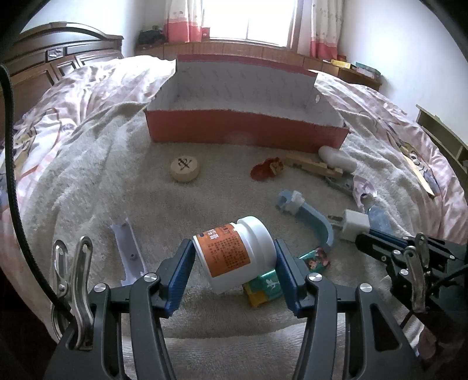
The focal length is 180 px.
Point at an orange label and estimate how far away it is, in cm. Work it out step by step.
Location: (223, 248)
Endpoints: (204, 256), (242, 241)
Apparent size = √((242 - 204)² + (256 - 241)²) = 41 px
Physical size ≈ 2.2 cm
Distance from the camera = focal length · physical size / apparent size = 180 · 2.2 / 41 = 9.7 cm
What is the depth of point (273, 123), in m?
0.198
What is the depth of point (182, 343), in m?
0.087
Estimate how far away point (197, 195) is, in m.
0.174
